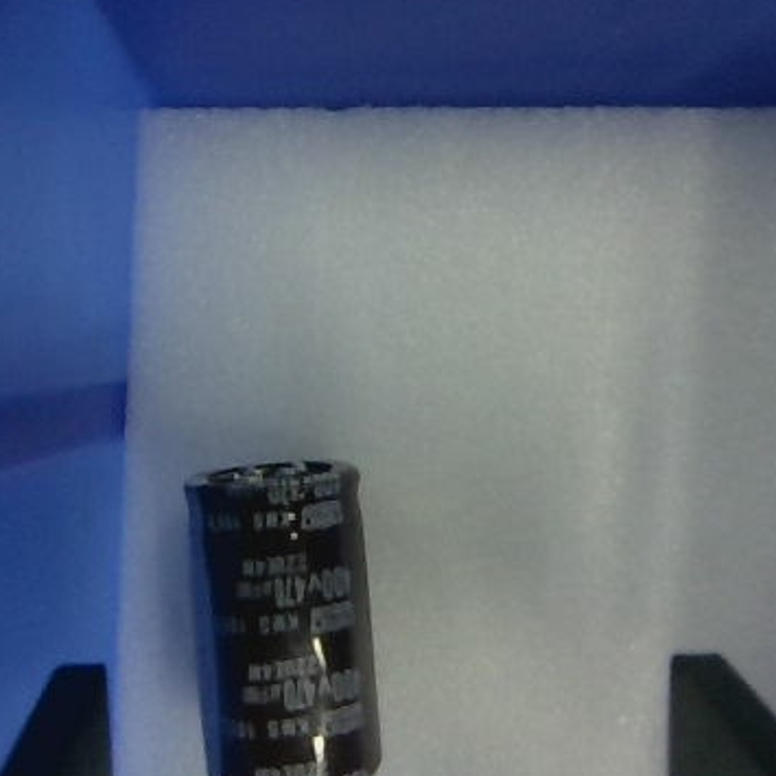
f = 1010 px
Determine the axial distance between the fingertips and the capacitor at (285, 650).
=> 22mm
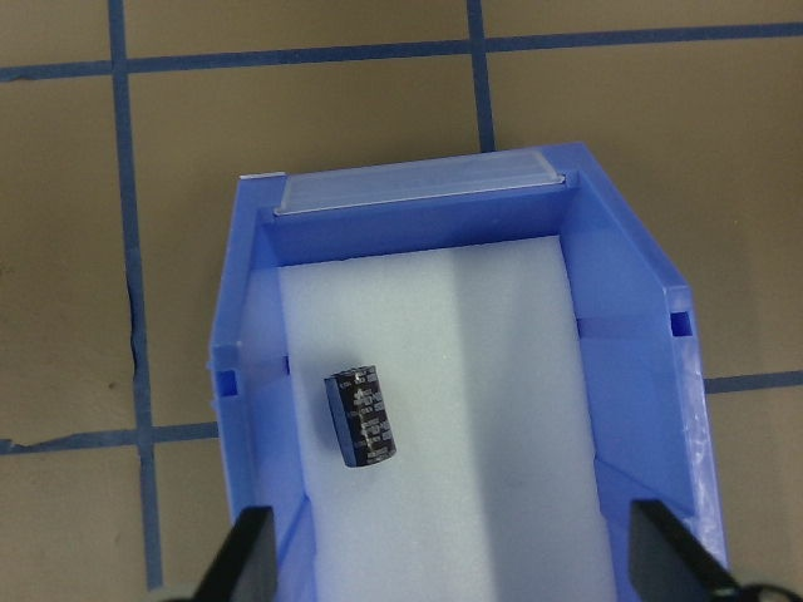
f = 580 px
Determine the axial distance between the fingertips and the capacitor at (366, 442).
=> 175mm
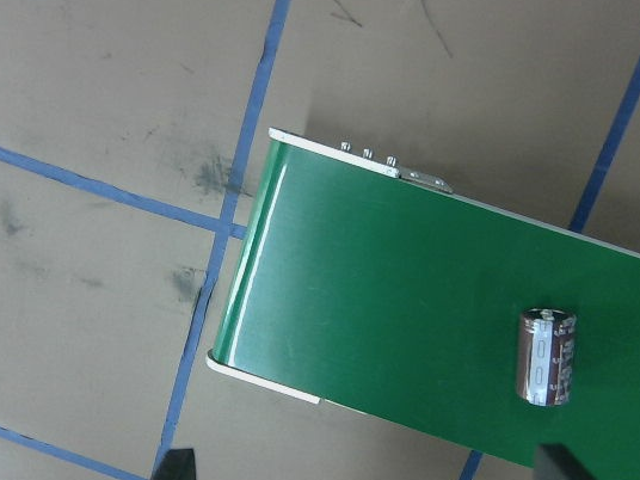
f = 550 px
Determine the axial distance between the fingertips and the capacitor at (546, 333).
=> 161mm
